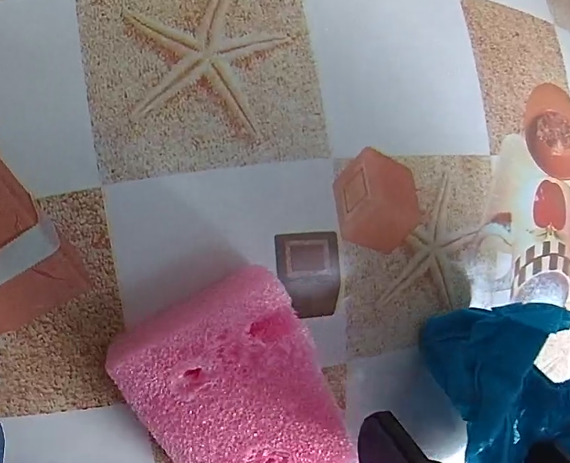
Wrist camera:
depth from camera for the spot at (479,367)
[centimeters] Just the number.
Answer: 12.1
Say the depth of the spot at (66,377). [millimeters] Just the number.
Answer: 104
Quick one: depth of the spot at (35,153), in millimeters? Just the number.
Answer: 98
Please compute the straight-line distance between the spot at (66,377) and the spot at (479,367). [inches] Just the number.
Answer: 5.0
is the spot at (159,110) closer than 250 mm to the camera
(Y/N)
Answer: Y.
